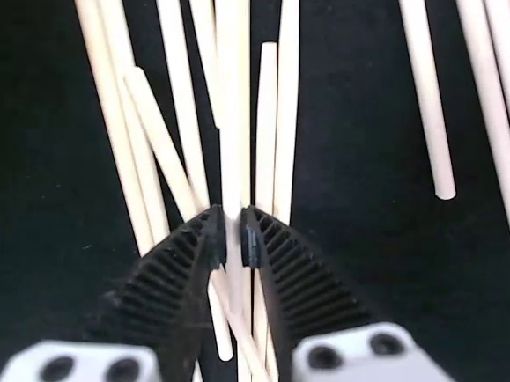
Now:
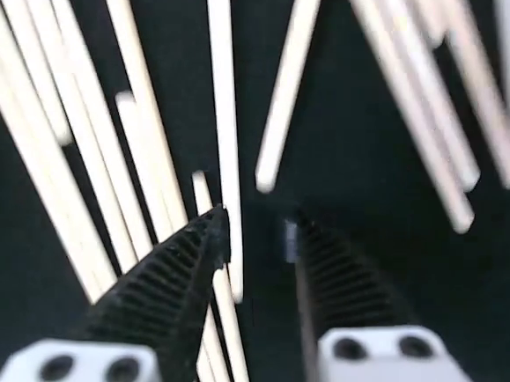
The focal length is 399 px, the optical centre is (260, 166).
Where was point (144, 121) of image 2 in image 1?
[233, 118]
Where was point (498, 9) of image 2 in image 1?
out of view
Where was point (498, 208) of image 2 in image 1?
out of view
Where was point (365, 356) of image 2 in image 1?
on the gripper
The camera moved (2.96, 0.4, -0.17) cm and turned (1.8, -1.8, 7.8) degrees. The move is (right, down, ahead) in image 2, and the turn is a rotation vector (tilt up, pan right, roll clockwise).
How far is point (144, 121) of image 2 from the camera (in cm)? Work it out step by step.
Same point in image 1: (233, 118)
Lens distortion: small
With the camera's turn undone = (233, 118) rotated by (-1.8, 1.8, -7.8) degrees = (240, 134)
Shift in x = 240 - 144 = 96 px
Pixels from centre = 240 - 260 = -20 px
Depth = (focal length · move right - pixels from centre · move ahead) / shift = (399 · 2.96 - (-20) · (-0.17)) / 96 = (1181.04 - 3.4) / 96 = 1177.64 / 96 = 12.3 cm
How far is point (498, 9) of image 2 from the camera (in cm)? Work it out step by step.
Same point in image 1: out of view, so can't triangulate
Depth by eye ≈ 11.7 cm
